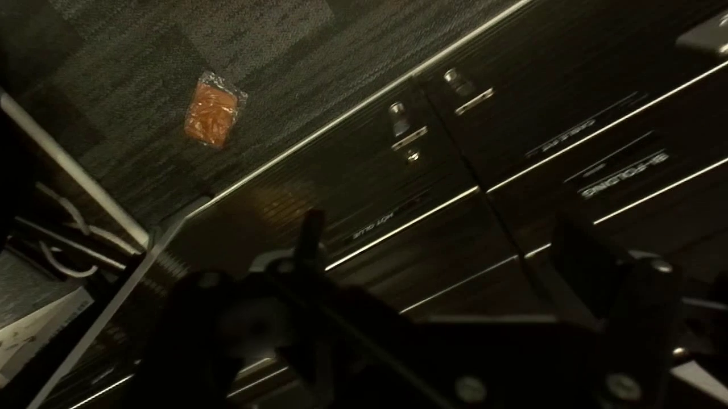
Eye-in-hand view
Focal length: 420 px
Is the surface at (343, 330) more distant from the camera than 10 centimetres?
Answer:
nope
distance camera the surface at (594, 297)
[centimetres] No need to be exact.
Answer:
13 centimetres
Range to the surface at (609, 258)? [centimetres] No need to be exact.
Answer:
13 centimetres
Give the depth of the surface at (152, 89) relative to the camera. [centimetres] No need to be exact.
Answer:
100 centimetres
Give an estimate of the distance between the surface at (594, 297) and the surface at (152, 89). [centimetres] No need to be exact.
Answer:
109 centimetres
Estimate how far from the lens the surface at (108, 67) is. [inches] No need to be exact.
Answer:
39 inches
